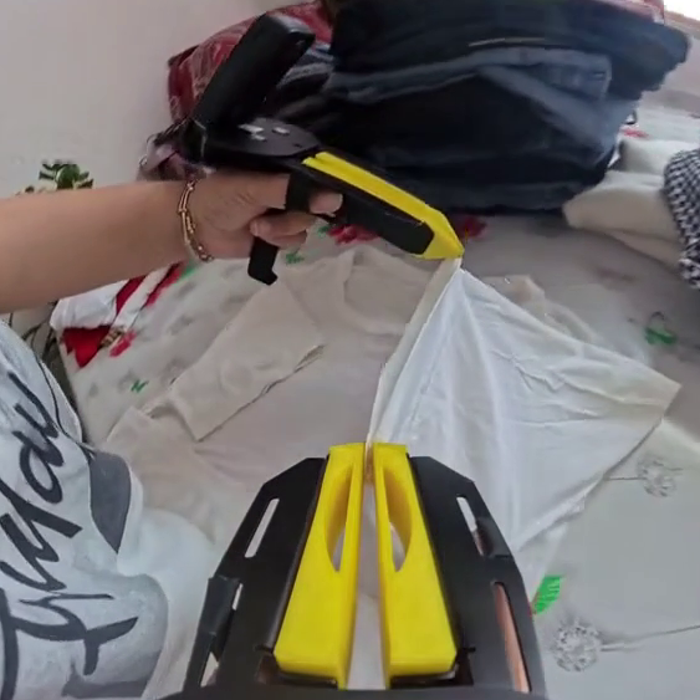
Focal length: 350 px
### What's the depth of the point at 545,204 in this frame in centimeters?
44

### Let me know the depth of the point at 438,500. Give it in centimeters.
8

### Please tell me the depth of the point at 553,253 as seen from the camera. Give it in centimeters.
42

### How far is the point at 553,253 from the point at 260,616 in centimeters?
49

